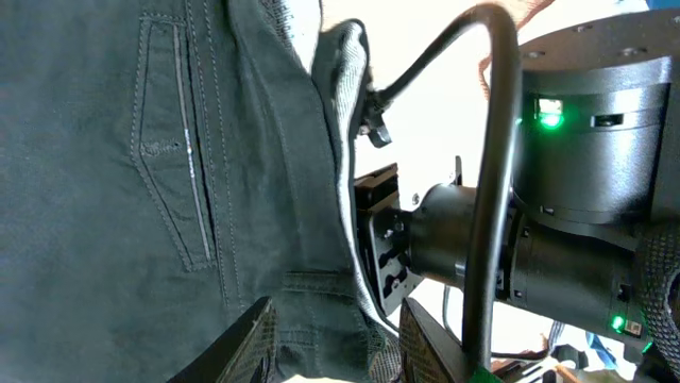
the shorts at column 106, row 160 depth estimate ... 21.1 cm
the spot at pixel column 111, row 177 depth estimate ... 21.4 cm
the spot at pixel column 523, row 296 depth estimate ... 14.3 cm
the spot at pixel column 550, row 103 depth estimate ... 9.8 cm
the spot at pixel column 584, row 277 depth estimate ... 12.3 cm
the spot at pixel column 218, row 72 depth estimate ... 22.4 cm
